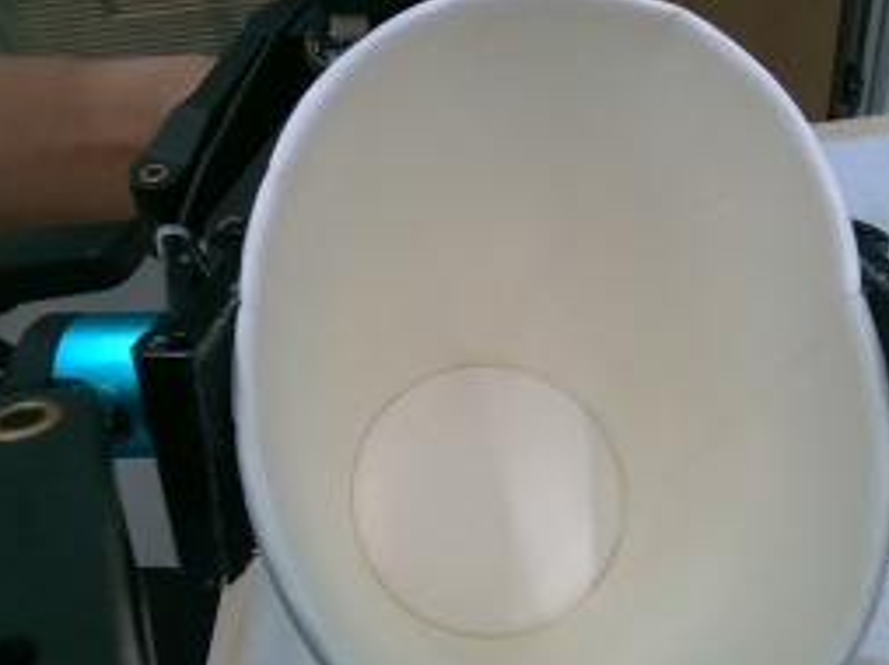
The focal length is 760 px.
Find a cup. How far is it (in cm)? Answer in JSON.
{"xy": [561, 358], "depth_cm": 16.9}
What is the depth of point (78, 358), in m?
0.087
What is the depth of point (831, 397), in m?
0.094
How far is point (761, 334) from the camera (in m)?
0.112
